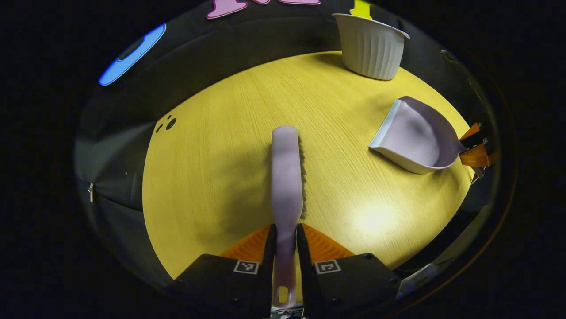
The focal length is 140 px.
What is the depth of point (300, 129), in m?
0.237
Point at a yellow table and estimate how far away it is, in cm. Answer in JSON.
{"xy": [212, 168], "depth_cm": 23.6}
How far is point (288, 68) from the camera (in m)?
0.350
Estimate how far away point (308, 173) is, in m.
0.200
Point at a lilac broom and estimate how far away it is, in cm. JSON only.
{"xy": [286, 177], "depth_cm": 14.2}
